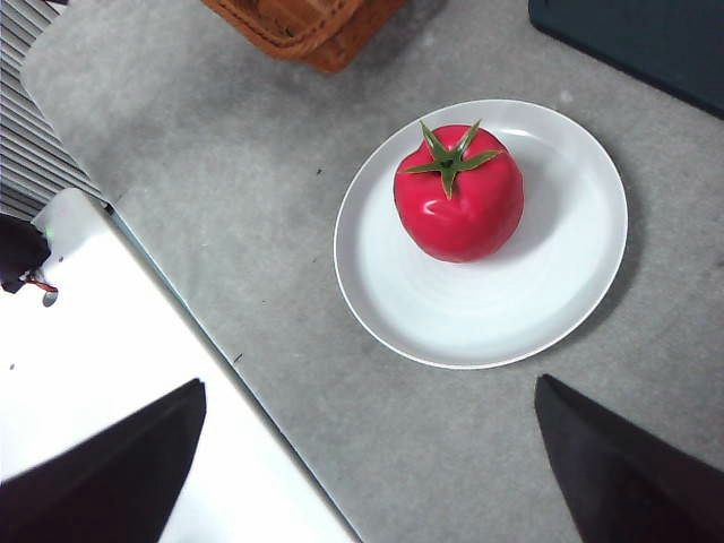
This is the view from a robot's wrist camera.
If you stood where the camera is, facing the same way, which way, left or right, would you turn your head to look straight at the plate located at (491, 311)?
right
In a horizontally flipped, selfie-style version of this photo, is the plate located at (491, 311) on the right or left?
left
